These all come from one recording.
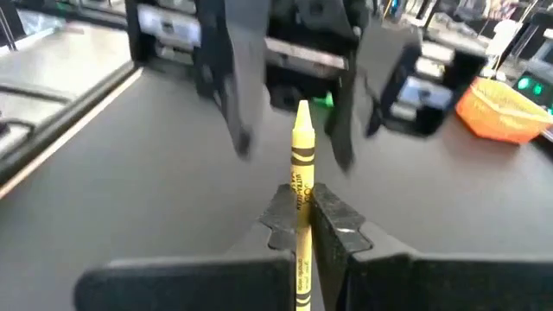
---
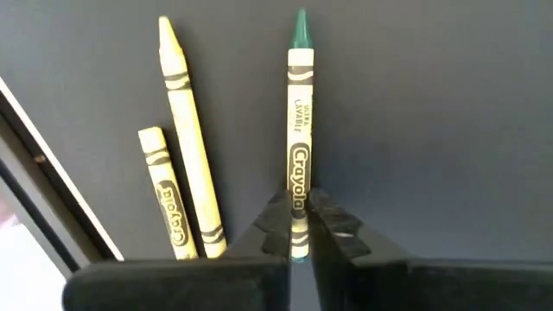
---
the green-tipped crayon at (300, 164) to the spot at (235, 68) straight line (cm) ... 4
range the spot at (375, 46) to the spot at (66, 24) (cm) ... 12
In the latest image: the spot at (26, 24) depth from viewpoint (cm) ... 11
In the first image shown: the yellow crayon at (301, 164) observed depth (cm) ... 10
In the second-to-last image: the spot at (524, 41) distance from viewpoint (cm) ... 316
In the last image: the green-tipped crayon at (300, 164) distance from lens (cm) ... 10
